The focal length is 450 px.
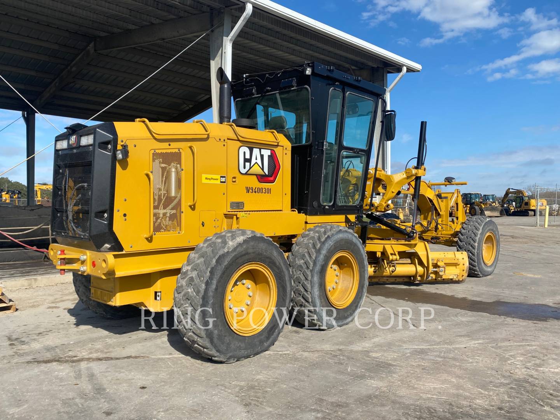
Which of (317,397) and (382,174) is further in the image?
(382,174)

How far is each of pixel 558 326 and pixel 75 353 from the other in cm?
555

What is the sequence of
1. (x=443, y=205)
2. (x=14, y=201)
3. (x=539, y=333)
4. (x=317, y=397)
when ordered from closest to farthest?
1. (x=317, y=397)
2. (x=539, y=333)
3. (x=443, y=205)
4. (x=14, y=201)

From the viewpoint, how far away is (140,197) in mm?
4160

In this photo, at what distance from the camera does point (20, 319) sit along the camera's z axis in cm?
585

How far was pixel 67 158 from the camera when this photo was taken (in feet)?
15.1

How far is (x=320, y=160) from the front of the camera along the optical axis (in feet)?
18.4

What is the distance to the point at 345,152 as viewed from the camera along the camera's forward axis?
6.05 m

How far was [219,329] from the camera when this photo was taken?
3961 millimetres

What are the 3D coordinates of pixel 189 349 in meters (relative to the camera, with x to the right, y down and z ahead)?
(-0.91, 1.41, 4.56)

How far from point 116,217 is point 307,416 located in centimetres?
231

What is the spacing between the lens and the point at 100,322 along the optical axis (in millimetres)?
5660

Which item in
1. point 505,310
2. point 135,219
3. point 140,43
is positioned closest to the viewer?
point 135,219

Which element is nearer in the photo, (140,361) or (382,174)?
(140,361)

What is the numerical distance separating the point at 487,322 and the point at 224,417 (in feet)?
13.0

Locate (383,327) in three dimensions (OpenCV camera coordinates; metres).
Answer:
(1.24, 1.41, 5.41)

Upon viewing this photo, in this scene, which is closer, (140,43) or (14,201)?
(140,43)

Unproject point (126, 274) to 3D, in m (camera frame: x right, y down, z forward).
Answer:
(-1.37, 0.57, 4.03)

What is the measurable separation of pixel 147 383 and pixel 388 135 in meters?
4.41

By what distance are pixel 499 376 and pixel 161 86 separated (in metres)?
16.5

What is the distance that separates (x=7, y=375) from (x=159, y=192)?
2068 mm

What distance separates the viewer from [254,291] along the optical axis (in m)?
4.59

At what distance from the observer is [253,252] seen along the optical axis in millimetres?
4297
